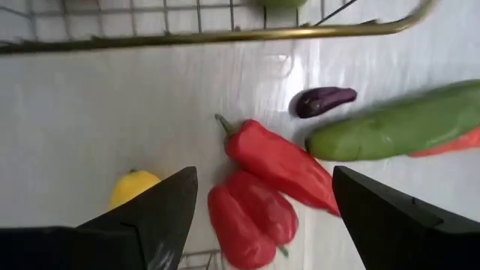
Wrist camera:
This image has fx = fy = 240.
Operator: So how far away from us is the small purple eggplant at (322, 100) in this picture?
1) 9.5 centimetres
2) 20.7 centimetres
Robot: 2
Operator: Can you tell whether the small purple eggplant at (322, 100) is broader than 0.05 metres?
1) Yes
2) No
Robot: 2
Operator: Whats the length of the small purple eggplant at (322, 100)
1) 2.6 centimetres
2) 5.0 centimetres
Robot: 2
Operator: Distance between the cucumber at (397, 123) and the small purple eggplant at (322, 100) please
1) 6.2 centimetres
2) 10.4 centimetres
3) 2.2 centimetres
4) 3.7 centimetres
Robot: 1
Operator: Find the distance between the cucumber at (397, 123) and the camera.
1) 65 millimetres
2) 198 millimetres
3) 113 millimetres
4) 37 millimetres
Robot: 2
